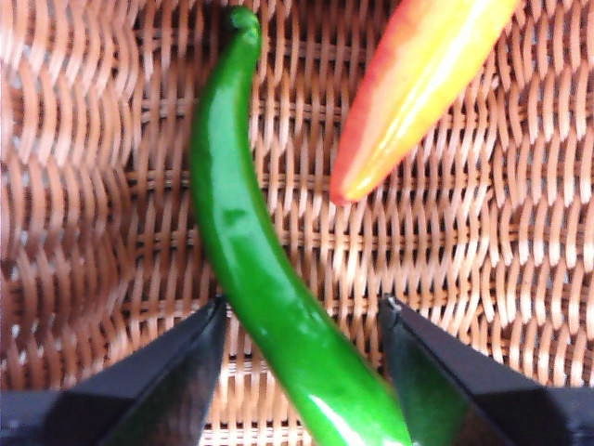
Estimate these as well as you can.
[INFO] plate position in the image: Not in view.
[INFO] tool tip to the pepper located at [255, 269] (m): 0.024
